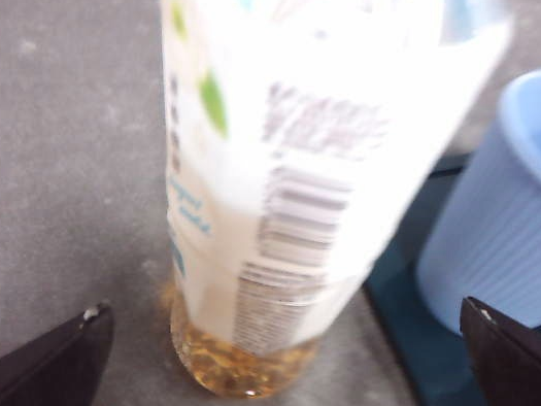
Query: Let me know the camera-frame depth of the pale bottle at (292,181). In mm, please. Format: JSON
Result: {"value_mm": 85}
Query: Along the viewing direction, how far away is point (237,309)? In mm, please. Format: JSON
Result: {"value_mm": 131}
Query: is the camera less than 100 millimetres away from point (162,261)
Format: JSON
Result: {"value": false}
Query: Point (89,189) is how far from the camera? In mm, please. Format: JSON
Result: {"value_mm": 245}
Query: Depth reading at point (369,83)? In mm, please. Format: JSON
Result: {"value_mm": 70}
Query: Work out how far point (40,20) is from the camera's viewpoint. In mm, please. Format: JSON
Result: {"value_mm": 317}
